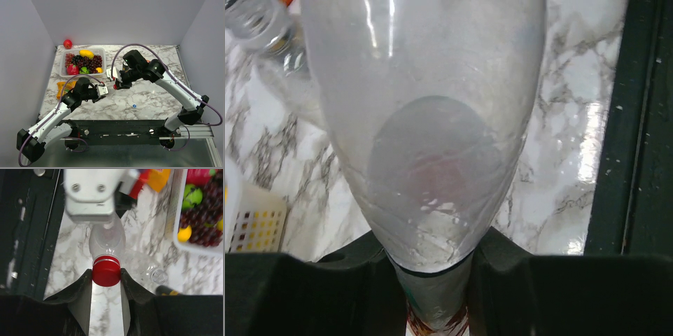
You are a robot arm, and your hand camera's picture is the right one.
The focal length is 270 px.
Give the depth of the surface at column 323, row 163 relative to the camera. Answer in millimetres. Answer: 344 millimetres or so.
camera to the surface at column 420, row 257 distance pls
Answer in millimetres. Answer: The depth is 65 millimetres.
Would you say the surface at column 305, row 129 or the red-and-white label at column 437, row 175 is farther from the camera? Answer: The surface at column 305, row 129, it's more distant.
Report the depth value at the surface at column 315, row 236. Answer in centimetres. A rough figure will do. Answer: The surface at column 315, row 236 sits about 33 centimetres away.
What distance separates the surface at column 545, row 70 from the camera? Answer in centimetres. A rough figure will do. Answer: The depth is 31 centimetres.
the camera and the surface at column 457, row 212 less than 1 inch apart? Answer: no
